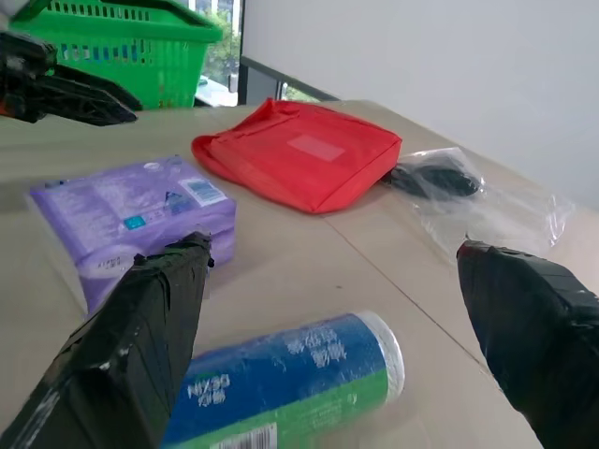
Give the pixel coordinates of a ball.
There isn't a ball in this view.
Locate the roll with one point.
(x=291, y=383)
